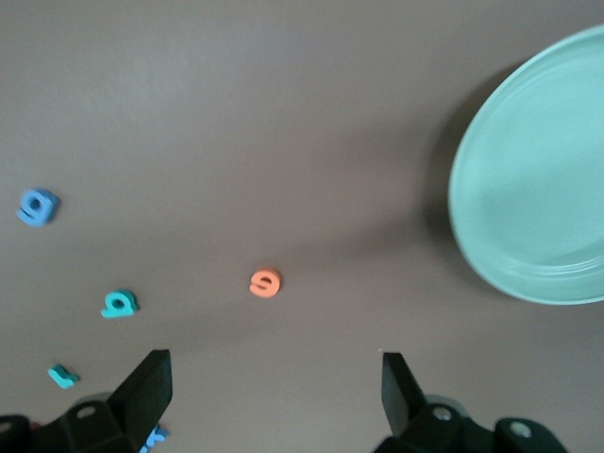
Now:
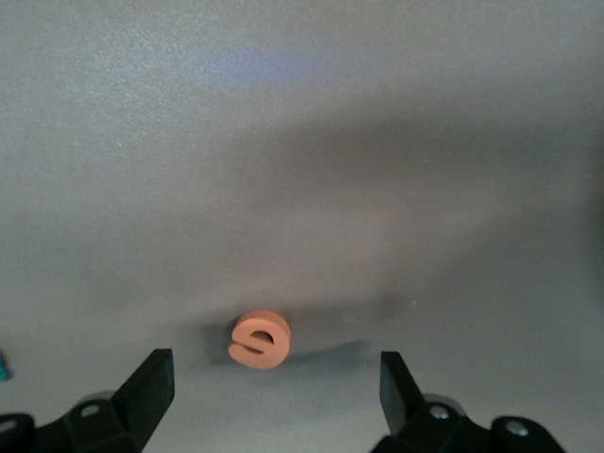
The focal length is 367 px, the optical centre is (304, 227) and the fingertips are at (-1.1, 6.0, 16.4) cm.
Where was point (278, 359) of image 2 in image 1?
[274, 291]
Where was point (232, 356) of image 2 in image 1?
[252, 290]
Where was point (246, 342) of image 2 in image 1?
[258, 283]
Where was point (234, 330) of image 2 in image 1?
[252, 277]
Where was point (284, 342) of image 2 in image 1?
[277, 282]
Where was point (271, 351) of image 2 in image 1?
[270, 287]
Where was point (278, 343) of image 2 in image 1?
[274, 283]
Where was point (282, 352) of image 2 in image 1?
[276, 287]
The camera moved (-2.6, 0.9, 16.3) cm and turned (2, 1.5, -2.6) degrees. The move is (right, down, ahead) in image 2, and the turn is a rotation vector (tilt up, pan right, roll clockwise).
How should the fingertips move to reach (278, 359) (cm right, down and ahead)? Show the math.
Same point in image 1: (274, 291)
Lens distortion: small
With the camera's turn undone = (274, 291) rotated by (-2, -1.5, 2.6) degrees = (261, 303)
Disparity in y = 303 - 359 = -56 px
Pixels from centre = 303 - 227 = 76 px
Depth = (focal length × move down - pixels from centre × move ahead) / disparity = (367 × 0.9 - 76 × 16.3) / (-56) = (330.3 - 1238.8) / (-56) = -908.5 / (-56) = 16.2 cm
Right of the camera = (x - centre x) × depth / focal length = (278 - 304) × 16.2 / 367 = -1.1 cm
Down from the camera = (y - centre y) × depth / focal length = (359 - 227) × 16.2 / 367 = 5.8 cm
Offset = (right, down, depth) - fingertips = (-1.1, 5.8, 16.2) - (-1.1, 6.0, 16.4) = (0.0, -0.2, -0.2) cm
Between the fingers? yes
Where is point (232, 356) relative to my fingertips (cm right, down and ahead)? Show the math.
Same point in image 1: (252, 290)
Lens distortion: small
With the camera's turn undone = (252, 290) rotated by (-2, -1.5, 2.6) degrees = (239, 301)
Disparity in y = 301 - 356 = -55 px
Pixels from centre = 301 - 227 = 74 px
Depth = (focal length × move down - pixels from centre × move ahead) / disparity = (367 × 0.9 - 74 × 16.3) / (-55) = (330.3 - 1206.2) / (-55) = -875.9 / (-55) = 15.9 cm
Right of the camera = (x - centre x) × depth / focal length = (232 - 304) × 15.9 / 367 = -3.1 cm
Down from the camera = (y - centre y) × depth / focal length = (356 - 227) × 15.9 / 367 = 5.6 cm
Offset = (right, down, depth) - fingertips = (-3.1, 5.6, 15.9) - (-1.1, 6.0, 16.4) = (-2.0, -0.4, -0.5) cm
Between the fingers? maybe
